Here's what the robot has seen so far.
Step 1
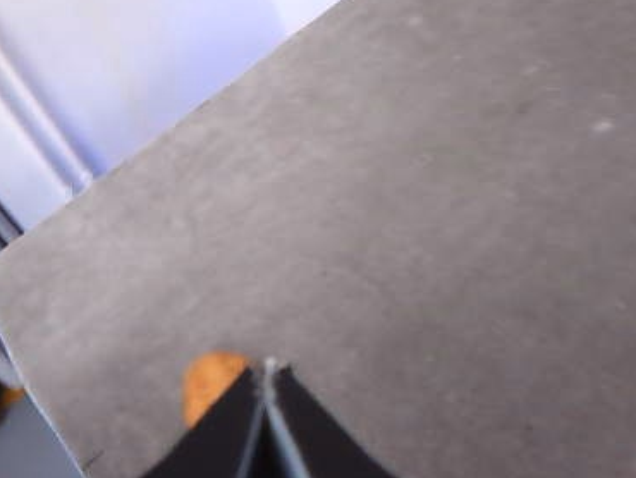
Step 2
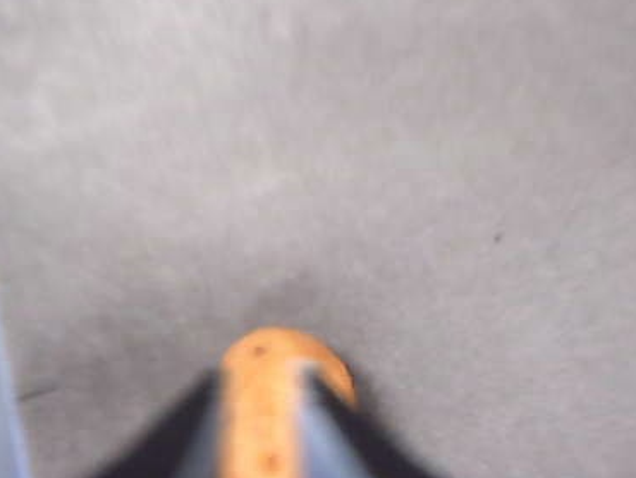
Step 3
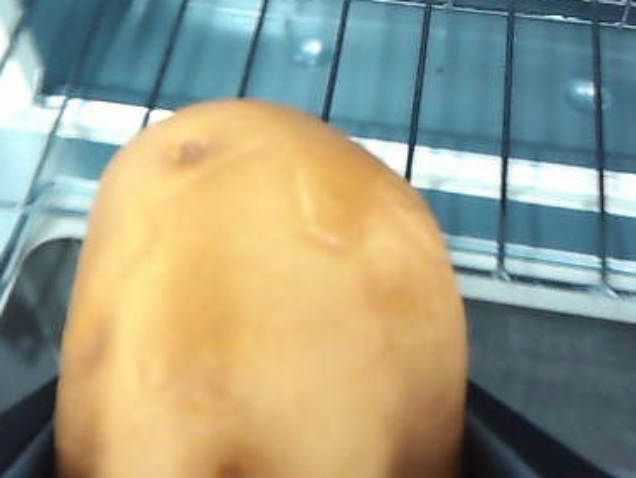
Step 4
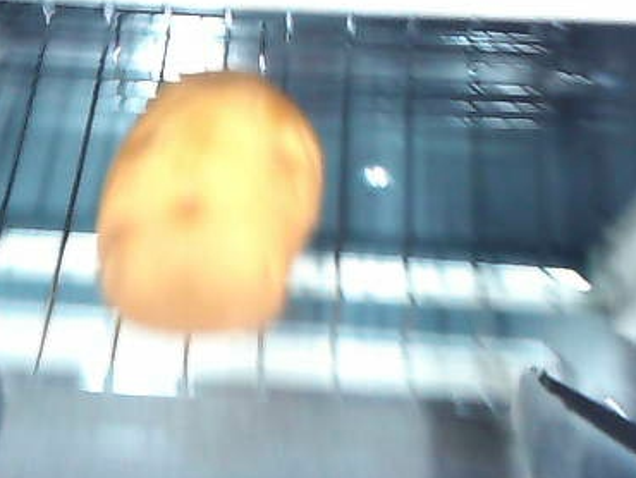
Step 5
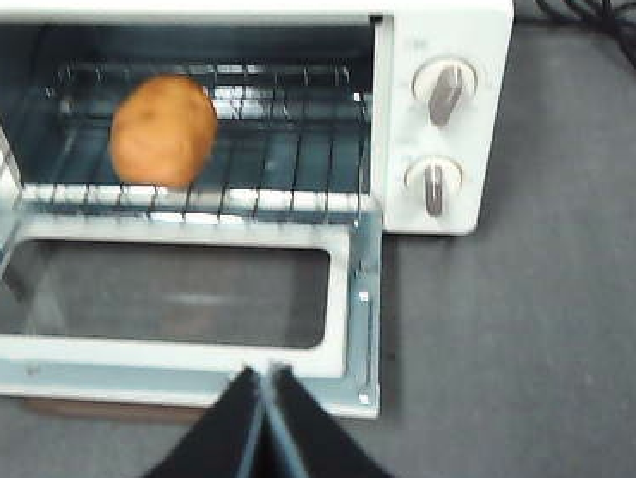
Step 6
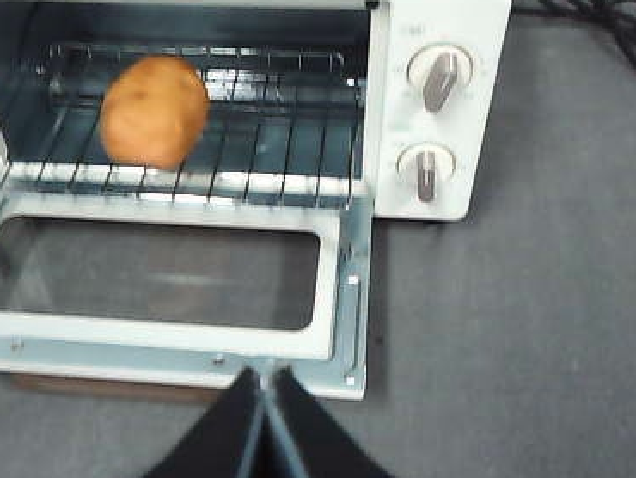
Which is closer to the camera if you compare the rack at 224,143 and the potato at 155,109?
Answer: The potato, by the look of it.
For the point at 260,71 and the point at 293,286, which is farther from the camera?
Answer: I'd go with the point at 260,71.
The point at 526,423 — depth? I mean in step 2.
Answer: About 348 mm.
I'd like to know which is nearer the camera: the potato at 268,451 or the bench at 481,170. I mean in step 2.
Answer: That's the potato.
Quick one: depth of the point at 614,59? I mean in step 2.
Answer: 445 mm from the camera.
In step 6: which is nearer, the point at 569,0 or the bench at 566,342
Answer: The bench at 566,342, it seems.
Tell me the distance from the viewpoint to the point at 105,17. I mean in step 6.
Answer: The point at 105,17 sits about 627 mm away.
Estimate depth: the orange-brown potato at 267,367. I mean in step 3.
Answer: It's about 83 mm away.
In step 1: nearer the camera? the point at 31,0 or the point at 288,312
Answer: The point at 288,312 is closer.
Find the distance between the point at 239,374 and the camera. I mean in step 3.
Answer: Close to 82 mm.
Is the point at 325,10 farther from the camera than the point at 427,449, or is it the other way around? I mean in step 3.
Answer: The point at 325,10 is further away.
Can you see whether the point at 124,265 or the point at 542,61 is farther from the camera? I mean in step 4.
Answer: The more distant is the point at 542,61.
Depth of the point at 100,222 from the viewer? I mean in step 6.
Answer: It's 579 mm away.
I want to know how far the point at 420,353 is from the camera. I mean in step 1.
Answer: 572 mm from the camera.
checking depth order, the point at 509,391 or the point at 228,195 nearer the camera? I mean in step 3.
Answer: It's the point at 228,195.
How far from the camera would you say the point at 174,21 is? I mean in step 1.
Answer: Approximately 1279 mm.
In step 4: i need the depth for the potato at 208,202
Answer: Depth: 203 mm.
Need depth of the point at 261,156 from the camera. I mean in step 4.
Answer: Somewhere near 211 mm.
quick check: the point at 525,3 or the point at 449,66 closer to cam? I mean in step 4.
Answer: The point at 525,3 is closer.
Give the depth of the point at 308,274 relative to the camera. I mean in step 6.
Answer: It's roughly 549 mm from the lens.
